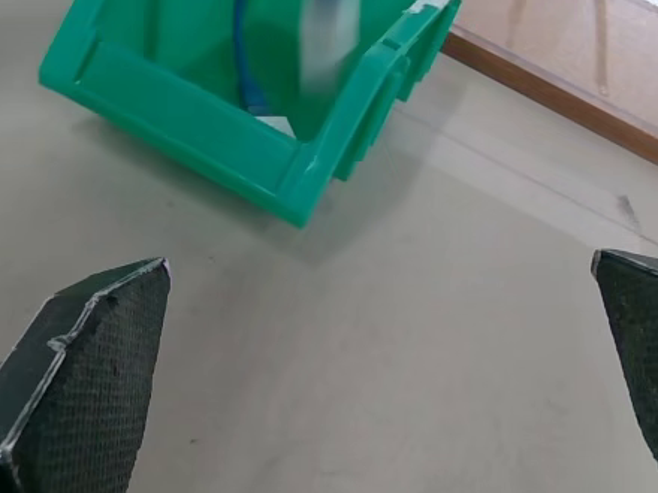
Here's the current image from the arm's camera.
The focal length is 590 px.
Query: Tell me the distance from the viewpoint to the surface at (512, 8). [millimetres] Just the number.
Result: 476
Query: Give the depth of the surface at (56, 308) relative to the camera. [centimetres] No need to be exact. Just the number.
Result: 7
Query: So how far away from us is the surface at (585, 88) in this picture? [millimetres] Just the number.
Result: 398
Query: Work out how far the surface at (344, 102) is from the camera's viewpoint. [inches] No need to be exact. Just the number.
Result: 8
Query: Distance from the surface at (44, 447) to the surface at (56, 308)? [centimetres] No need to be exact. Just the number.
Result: 2
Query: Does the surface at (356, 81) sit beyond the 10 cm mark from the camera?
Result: Yep.
